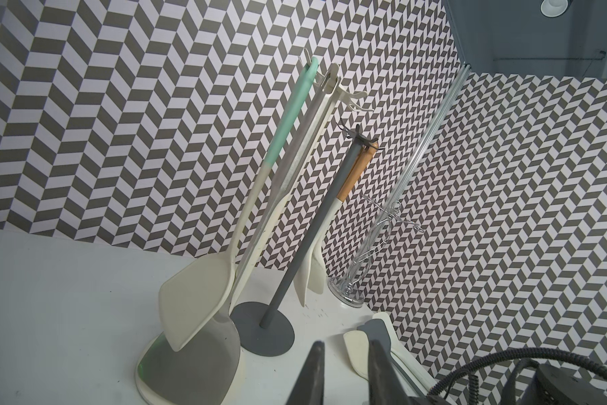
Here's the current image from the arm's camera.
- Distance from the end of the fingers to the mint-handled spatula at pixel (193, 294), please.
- Distance is 9.3 inches.
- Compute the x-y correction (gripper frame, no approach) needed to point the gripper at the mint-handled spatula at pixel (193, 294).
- Shift 6.5 inches left and 4.1 inches down.
